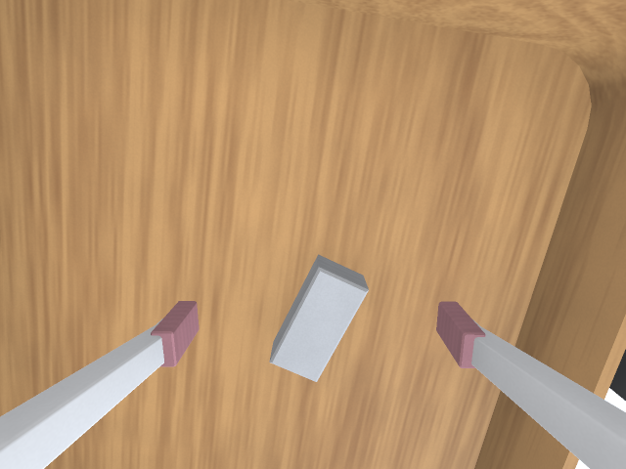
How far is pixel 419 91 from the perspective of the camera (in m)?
0.14

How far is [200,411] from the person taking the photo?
17.4 centimetres

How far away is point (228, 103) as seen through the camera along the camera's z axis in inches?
5.46

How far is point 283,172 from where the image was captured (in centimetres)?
14.5

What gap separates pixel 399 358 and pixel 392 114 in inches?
4.27

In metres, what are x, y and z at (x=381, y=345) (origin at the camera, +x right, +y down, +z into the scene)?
(0.032, 0.051, 0.165)

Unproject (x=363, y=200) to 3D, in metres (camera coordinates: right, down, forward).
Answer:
(0.021, -0.014, 0.148)

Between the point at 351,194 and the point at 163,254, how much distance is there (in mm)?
84

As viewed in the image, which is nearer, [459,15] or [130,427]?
[459,15]

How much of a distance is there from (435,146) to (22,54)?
0.530 ft

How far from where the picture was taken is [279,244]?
15.3cm

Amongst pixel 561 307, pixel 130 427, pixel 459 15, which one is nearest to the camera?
pixel 459 15

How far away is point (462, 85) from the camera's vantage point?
0.14m

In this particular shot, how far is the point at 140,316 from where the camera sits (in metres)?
0.16

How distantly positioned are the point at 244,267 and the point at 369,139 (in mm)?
75

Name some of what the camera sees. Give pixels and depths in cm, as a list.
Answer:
- tray (294, 171): 14.5 cm
- block (318, 319): 14.2 cm

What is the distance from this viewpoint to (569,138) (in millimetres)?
142

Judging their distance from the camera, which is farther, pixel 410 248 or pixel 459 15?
pixel 410 248
